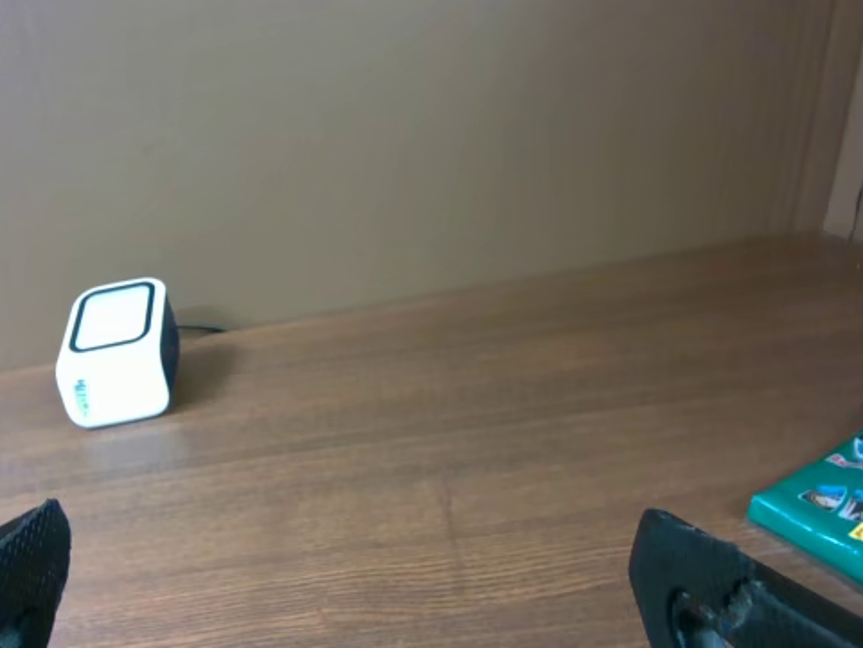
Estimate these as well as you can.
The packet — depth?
about 28.6 centimetres

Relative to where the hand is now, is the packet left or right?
right

